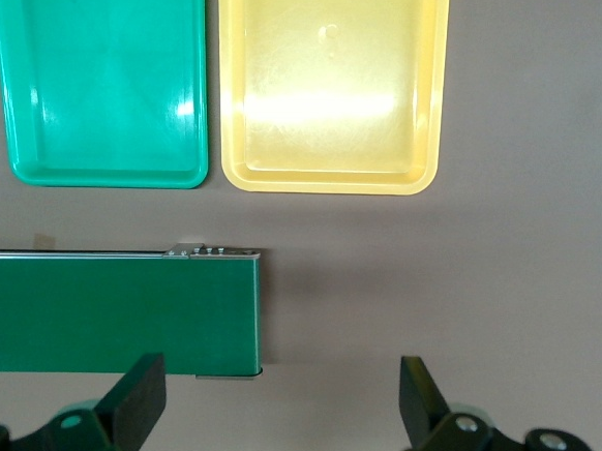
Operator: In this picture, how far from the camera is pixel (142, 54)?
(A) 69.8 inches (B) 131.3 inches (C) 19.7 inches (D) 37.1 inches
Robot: (C)
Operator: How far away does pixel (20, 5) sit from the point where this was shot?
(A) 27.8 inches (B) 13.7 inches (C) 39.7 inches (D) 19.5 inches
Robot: (D)
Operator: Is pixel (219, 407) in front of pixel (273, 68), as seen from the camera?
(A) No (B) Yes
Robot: (A)
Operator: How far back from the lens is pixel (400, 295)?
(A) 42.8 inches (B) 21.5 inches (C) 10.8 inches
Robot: (B)
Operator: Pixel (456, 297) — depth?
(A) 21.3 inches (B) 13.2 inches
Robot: (A)
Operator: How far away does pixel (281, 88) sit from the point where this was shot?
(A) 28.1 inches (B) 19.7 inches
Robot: (B)
